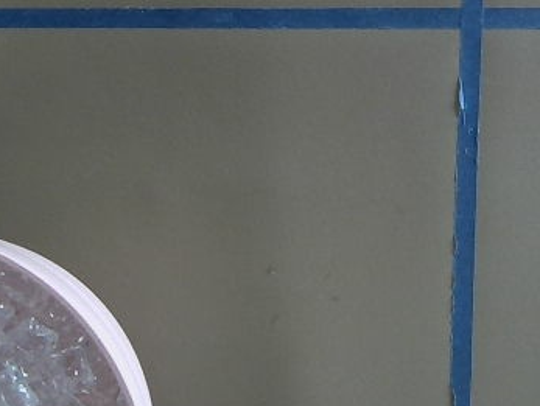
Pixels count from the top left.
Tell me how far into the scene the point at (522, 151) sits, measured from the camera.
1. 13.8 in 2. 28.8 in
1

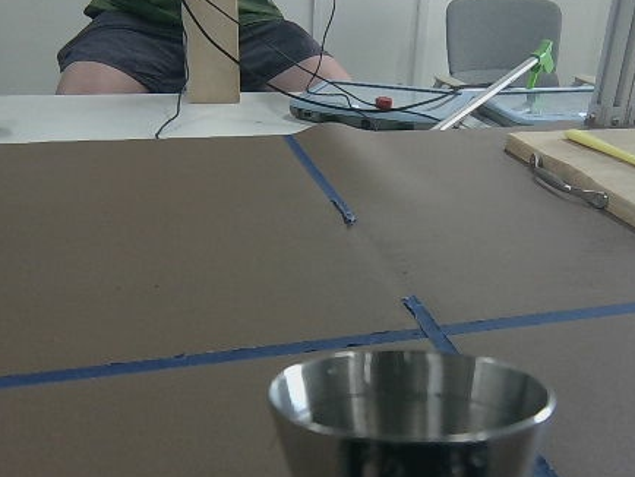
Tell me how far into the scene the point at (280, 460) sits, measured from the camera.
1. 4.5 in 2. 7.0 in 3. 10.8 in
3

